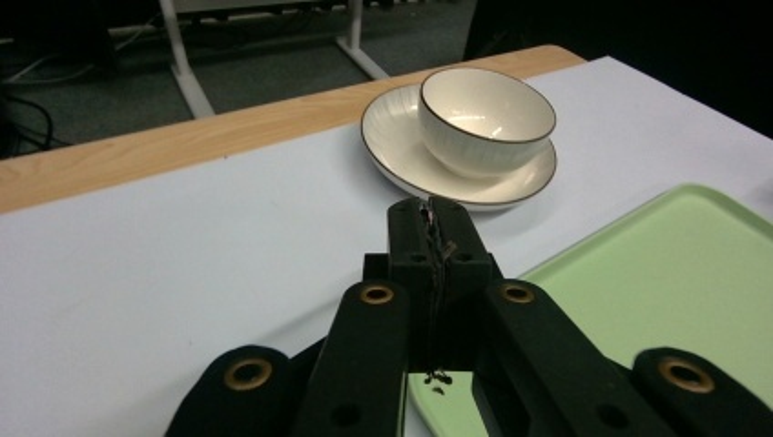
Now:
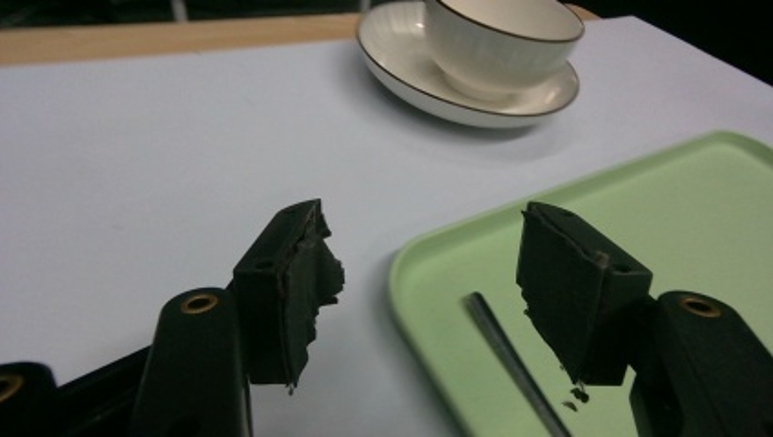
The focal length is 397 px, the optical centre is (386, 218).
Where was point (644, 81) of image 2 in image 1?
[620, 131]
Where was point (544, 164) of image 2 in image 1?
[530, 237]
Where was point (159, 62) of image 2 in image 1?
[194, 171]
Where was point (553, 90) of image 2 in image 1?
[533, 171]
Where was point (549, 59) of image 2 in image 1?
[527, 153]
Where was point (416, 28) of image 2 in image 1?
[411, 109]
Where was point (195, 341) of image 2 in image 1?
on the gripper
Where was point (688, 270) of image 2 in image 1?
[654, 332]
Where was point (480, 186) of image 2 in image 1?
hidden
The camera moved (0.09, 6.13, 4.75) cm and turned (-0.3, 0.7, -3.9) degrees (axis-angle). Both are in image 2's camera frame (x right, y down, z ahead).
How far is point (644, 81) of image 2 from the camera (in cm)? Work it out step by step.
Match in image 1: (620, 131)
Lens distortion: small
Without the rotation = (620, 131) rotated by (0.3, -0.7, 3.9) degrees = (619, 145)
Shift in y = 145 − 81 = 64 px
Pixels from centre = 145 − 218 = -73 px
Depth = (focal length × move down − pixels from centre × move ahead) ÷ shift = (397 × 6.13 − (-73) × 4.75) ÷ 64 = (2433.61 − (-346.75)) ÷ 64 = 2780.36 ÷ 64 = 43.4 cm
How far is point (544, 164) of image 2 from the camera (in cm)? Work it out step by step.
Match in image 1: (530, 237)
Lens distortion: small
Without the rotation = (530, 237) rotated by (0.3, -0.7, 3.9) degrees = (523, 244)
Shift in y = 244 − 164 = 80 px
Pixels from centre = 244 − 218 = 26 px
Depth = (focal length × move down − pixels from centre × move ahead) ÷ shift = (397 × 6.13 − 26 × 4.75) ÷ 80 = (2433.61 − 123.5) ÷ 80 = 2310.11 ÷ 80 = 28.9 cm
